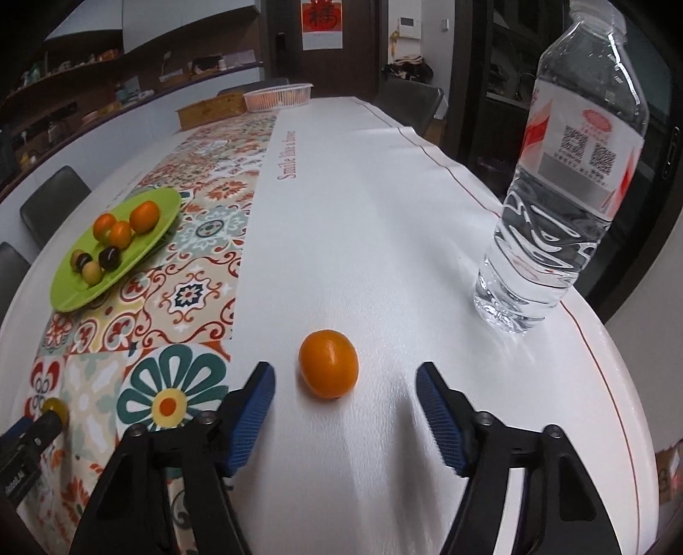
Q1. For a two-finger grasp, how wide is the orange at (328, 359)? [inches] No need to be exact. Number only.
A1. 1

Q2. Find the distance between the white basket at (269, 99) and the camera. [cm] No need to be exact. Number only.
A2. 68

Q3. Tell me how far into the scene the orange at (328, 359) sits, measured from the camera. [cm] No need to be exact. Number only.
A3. 12

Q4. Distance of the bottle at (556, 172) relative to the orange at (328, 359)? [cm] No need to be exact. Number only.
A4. 13

